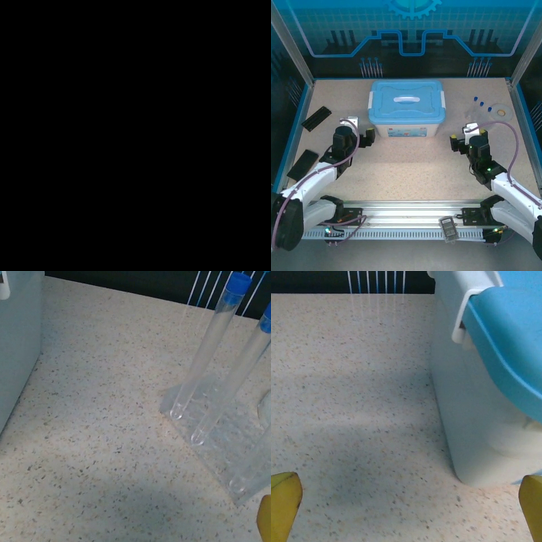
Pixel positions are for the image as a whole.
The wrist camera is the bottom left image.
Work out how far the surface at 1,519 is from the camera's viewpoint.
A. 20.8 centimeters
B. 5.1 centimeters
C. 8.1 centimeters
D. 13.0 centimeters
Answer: A
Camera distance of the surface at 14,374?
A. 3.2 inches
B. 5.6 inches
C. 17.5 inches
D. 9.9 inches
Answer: D
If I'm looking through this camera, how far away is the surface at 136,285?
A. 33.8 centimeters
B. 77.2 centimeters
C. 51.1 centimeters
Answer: C
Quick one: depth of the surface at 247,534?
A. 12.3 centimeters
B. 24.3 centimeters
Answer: B
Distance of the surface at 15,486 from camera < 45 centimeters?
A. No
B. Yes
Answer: B
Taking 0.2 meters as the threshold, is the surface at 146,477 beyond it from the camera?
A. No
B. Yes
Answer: B
